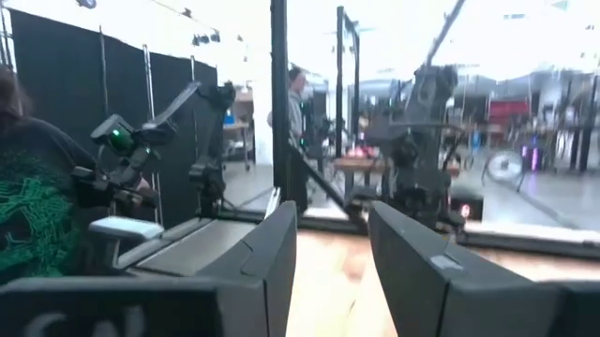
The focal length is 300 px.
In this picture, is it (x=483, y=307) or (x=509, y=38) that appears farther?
(x=509, y=38)

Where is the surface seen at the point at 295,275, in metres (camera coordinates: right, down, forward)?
(0.005, 0.208, 0.579)

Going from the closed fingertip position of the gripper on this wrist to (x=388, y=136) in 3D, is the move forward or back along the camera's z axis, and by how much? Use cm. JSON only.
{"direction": "forward", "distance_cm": 36.1}

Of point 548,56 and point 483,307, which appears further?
point 548,56

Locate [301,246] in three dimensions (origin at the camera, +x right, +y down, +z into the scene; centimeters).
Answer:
(1.9, 18.6, 70.8)

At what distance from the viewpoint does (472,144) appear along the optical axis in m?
3.384

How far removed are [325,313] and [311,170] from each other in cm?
42.1

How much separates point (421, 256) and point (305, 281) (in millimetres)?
525

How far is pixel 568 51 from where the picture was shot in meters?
3.037

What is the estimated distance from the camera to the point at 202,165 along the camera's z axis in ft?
3.059

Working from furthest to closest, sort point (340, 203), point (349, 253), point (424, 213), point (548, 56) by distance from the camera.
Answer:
point (548, 56), point (340, 203), point (349, 253), point (424, 213)

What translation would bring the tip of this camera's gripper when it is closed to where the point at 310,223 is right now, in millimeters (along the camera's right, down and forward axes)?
(36, 130, 692)

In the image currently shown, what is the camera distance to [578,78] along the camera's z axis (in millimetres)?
3043

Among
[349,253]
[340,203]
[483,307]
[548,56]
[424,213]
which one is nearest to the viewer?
[483,307]

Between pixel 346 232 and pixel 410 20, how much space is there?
2.805m

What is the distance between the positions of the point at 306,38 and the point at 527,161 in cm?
271.3

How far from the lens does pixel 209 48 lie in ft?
11.398

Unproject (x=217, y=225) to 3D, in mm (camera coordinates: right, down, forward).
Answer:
(-225, 172, 896)

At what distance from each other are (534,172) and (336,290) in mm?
3744

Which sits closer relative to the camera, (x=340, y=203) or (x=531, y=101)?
(x=340, y=203)

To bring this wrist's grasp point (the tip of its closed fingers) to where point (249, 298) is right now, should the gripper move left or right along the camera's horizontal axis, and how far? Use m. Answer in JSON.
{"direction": "left", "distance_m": 0.018}

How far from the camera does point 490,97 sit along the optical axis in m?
3.249

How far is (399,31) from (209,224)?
280.9cm

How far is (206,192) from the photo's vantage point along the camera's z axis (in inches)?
37.47

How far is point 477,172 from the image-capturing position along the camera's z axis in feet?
11.107

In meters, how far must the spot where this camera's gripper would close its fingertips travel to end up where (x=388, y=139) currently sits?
0.391

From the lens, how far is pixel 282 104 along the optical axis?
734 millimetres
